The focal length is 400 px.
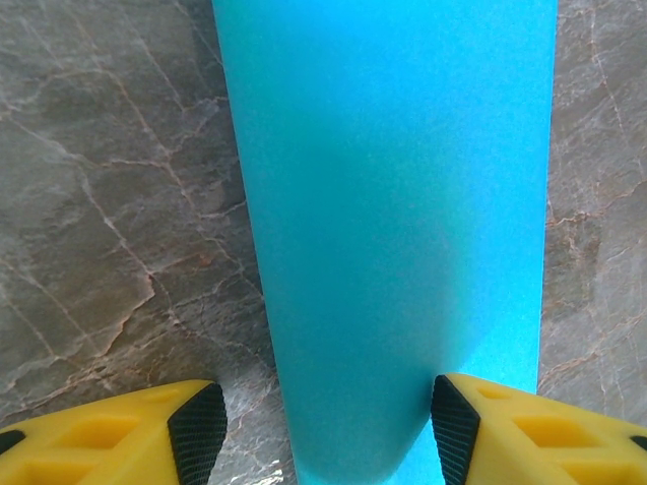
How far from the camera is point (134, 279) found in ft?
0.253

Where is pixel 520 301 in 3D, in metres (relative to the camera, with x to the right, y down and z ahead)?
(0.057, 0.017, 0.116)

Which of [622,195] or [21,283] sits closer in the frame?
[21,283]

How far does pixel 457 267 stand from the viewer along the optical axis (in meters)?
0.100

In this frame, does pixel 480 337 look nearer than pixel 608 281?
Yes

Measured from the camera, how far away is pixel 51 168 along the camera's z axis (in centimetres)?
6.7

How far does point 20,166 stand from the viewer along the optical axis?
0.215ft

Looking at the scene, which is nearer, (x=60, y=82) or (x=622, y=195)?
(x=60, y=82)

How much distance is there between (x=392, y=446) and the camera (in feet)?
0.350

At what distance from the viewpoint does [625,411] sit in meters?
0.162

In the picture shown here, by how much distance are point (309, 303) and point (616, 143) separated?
103 mm

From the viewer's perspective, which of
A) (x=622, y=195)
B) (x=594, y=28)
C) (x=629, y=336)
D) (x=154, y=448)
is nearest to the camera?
(x=154, y=448)

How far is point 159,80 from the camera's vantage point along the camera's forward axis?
70mm

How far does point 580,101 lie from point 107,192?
0.389ft

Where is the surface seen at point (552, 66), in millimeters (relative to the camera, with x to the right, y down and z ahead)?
(58, -44, 101)

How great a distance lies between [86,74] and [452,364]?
10.5 centimetres

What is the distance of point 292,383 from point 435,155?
0.207ft

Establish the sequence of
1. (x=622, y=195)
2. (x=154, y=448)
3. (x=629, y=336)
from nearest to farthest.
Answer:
(x=154, y=448)
(x=622, y=195)
(x=629, y=336)

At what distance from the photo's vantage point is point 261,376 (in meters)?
0.094

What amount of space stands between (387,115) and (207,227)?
1.70 inches

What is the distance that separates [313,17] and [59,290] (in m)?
0.068

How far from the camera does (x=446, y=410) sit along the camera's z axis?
0.280 ft

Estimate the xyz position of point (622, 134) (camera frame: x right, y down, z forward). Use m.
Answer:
(0.088, -0.032, 0.118)
